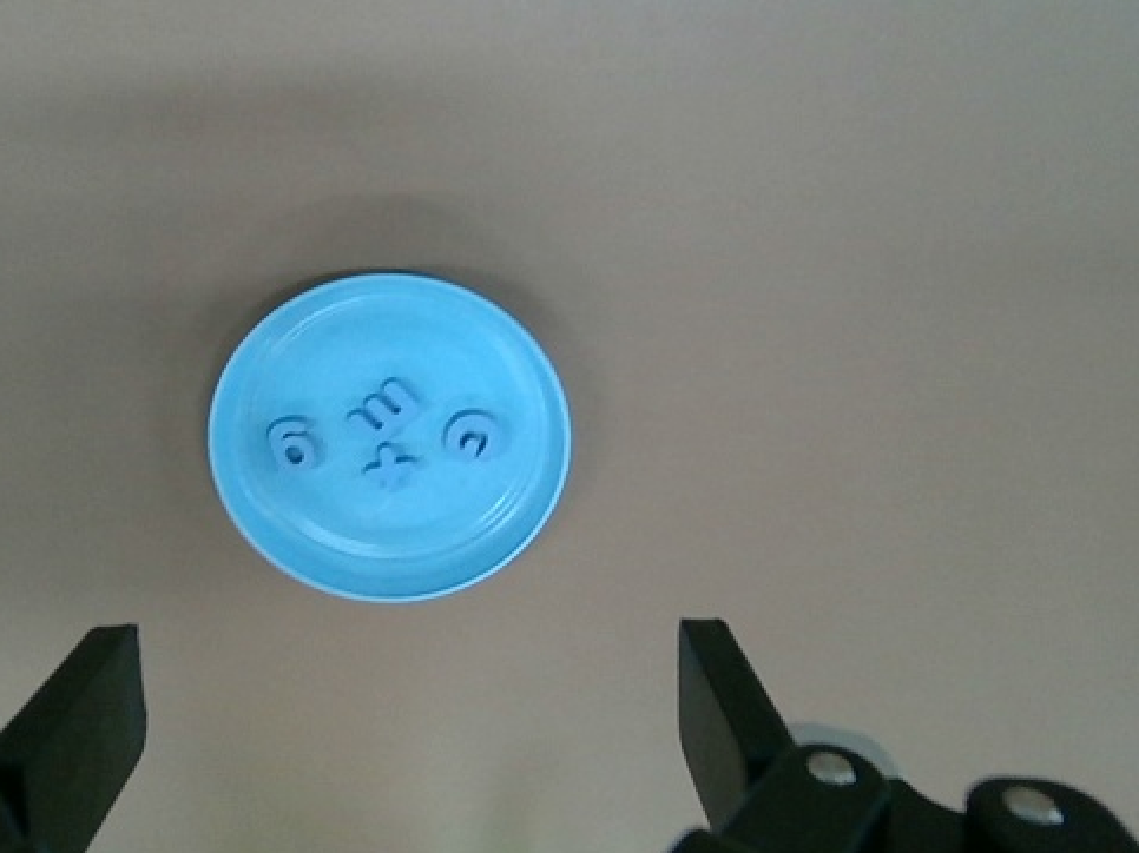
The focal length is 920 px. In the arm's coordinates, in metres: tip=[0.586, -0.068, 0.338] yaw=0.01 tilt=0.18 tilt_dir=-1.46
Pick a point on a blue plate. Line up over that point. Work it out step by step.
Blue plate: pixel (387, 420)
Spot straight below the gripper: (431, 235)
Offset right in the picture ≈ -0.026 m
Offset up in the picture ≈ -0.103 m
Picture right, in the arm's axes = (cos(yaw), sin(yaw)) = (cos(0.01), sin(0.01)) = (1.000, 0.010)
Picture up, in the arm's axes = (-sin(yaw), cos(yaw)) = (-0.010, 1.000)
Move = offset right · picture right + offset up · picture up = -0.026 · (1.000, 0.010) + (-0.103) · (-0.010, 1.000) = (-0.025, -0.103) m
Target = tip + move = (0.586, -0.068) + (-0.025, -0.103) = (0.561, -0.171) m
Length of the move = √((-0.025)² + (-0.103)²) = 0.106 m
Lined up before the move (within 0.02 m)? 0.106 ≥ 0.02, so no
